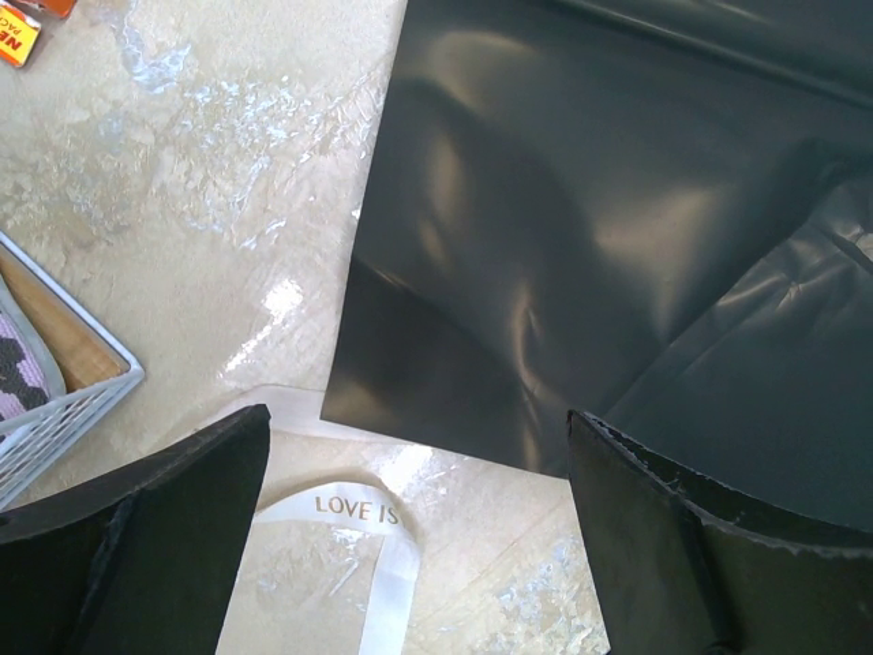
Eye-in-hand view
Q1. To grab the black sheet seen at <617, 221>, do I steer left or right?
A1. Relative to the gripper, the black sheet seen at <617, 221> is on the right.

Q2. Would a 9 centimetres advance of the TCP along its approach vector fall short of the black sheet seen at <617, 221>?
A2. yes

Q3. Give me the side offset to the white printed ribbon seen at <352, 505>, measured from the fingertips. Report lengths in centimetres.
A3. Seen from the wrist camera, the white printed ribbon seen at <352, 505> is offset from the fingertips by 4.2 centimetres to the left.

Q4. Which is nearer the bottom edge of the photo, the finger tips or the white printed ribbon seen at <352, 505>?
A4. The white printed ribbon seen at <352, 505> is closer to the bottom edge than the finger tips.

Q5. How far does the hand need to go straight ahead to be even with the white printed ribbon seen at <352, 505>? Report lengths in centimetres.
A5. The approach-axis offset between the TCP and the white printed ribbon seen at <352, 505> is 4.2 centimetres.

